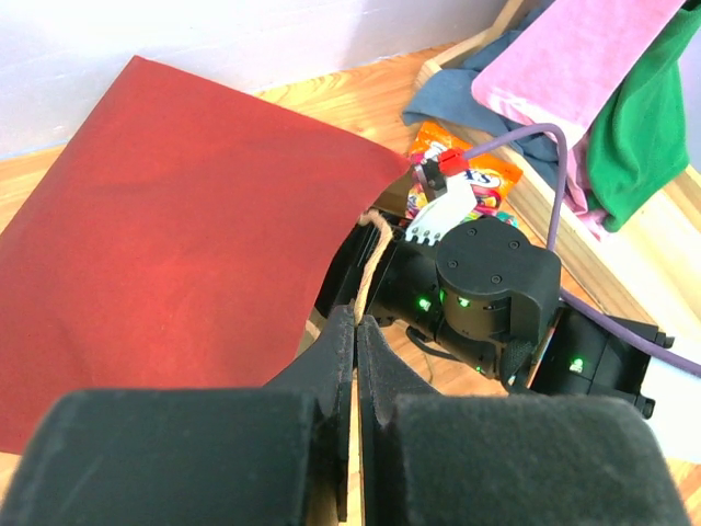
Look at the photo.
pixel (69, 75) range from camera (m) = 0.381
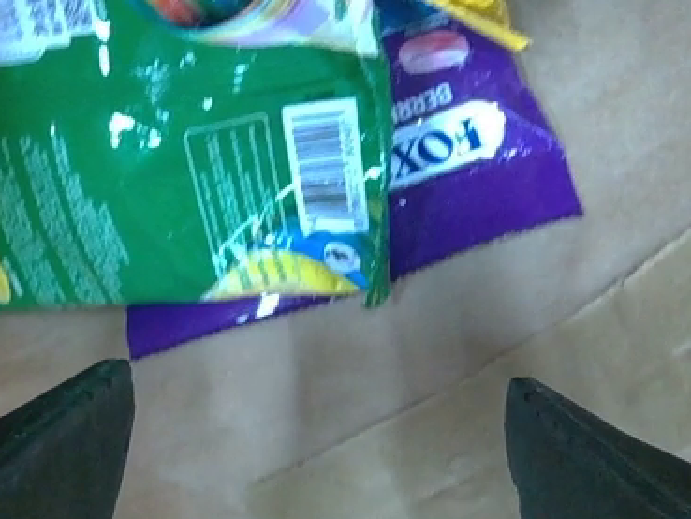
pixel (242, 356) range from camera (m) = 0.210
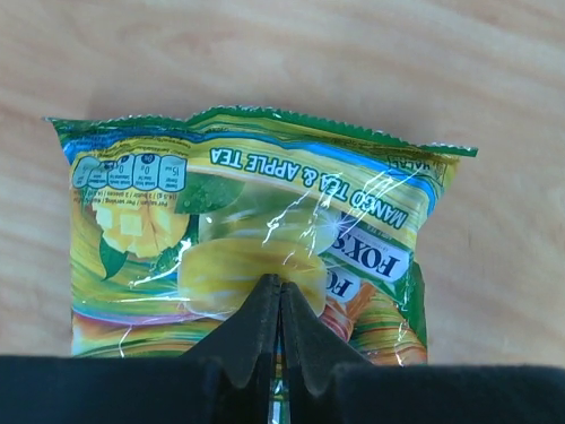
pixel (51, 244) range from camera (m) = 0.167
